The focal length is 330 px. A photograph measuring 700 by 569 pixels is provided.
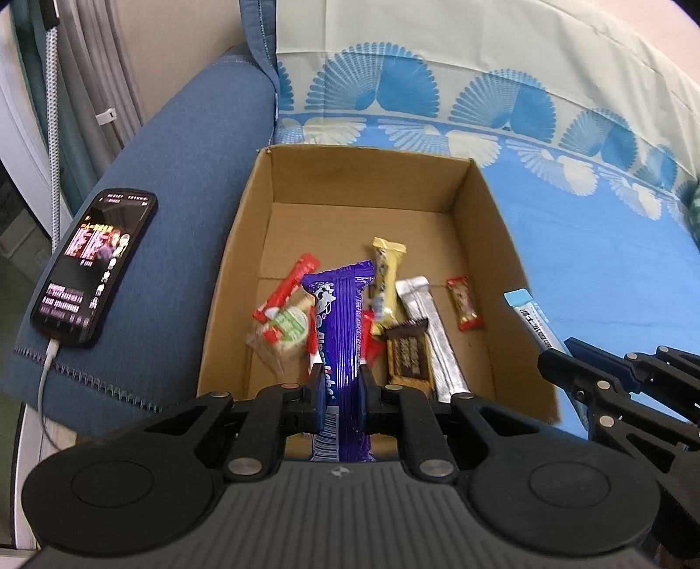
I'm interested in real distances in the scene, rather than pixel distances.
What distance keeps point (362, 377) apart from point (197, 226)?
25.4 centimetres

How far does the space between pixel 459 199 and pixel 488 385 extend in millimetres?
257

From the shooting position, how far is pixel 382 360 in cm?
32.9

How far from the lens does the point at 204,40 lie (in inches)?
23.67

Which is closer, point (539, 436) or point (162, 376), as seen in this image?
point (539, 436)

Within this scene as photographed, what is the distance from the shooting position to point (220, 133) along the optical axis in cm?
37.5

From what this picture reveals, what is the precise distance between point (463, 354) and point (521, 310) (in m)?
0.18

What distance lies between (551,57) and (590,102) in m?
0.16

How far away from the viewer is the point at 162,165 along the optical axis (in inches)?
12.11

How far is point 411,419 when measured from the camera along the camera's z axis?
0.08 meters

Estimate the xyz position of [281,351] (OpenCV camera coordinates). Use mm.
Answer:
(-59, 56, 309)

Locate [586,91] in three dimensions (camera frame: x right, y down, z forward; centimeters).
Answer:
(56.8, -47.1, 48.6)

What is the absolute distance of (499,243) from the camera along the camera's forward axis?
1.072 feet

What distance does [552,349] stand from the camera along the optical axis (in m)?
0.15

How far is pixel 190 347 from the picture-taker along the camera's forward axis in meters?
0.26

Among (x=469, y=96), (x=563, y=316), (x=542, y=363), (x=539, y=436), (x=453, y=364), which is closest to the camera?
(x=539, y=436)

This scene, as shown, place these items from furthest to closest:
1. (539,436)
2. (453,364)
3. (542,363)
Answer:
(453,364)
(542,363)
(539,436)

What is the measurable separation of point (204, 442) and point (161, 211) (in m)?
0.28

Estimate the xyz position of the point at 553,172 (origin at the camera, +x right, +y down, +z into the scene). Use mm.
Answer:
(478, -275, 592)

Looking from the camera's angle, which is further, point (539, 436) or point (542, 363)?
point (542, 363)

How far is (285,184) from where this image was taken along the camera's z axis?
427 millimetres

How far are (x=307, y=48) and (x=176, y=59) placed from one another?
0.46 meters
